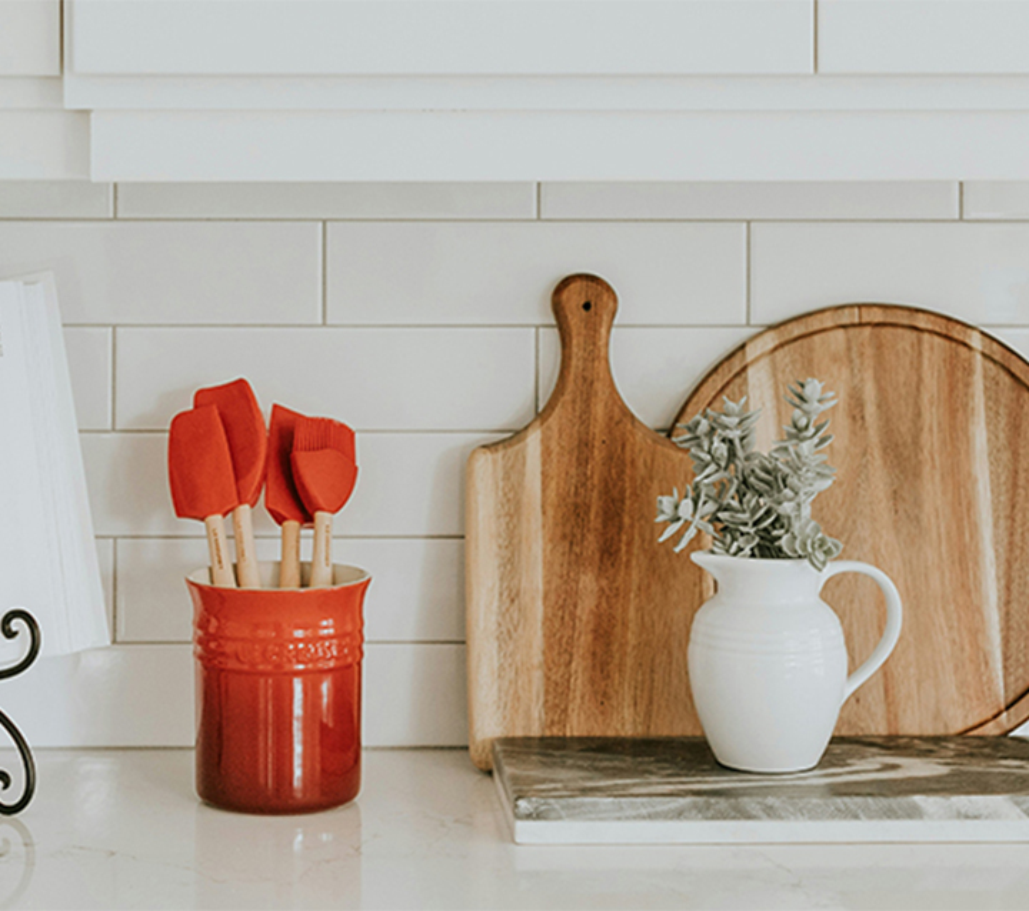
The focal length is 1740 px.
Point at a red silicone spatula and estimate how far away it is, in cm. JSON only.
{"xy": [243, 463], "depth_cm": 133.5}
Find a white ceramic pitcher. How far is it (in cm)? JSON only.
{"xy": [775, 660], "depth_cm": 126.4}
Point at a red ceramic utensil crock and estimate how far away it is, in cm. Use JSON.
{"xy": [277, 691], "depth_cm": 126.0}
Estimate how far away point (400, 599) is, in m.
1.437
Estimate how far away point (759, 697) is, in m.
1.267
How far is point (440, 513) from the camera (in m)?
1.435
